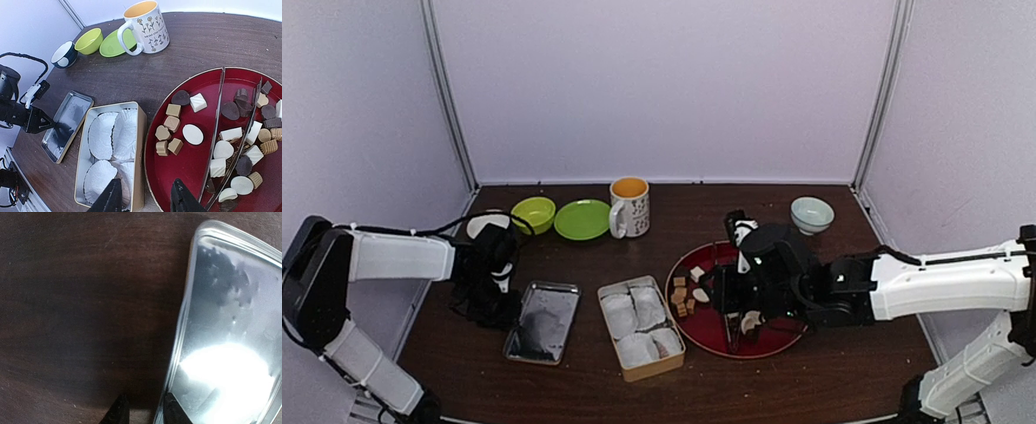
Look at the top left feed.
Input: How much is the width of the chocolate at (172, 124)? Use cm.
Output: Approximately 2.6 centimetres.
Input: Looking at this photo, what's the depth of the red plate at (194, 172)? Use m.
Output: 0.215 metres from the camera.
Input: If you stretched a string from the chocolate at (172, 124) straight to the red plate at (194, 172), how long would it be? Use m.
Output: I'd say 0.092 metres.
